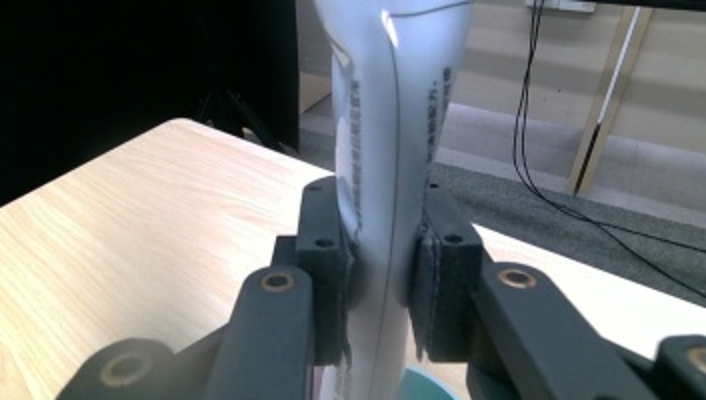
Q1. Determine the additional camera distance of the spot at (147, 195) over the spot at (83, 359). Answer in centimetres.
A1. Around 16.4 centimetres deeper.

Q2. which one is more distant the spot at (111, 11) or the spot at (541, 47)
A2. My answer is the spot at (541, 47).

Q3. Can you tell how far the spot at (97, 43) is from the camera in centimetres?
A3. Approximately 100.1 centimetres.

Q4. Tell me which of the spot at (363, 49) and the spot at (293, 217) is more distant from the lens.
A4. The spot at (293, 217).

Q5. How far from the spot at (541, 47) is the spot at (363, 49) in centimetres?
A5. I'd say 136.7 centimetres.

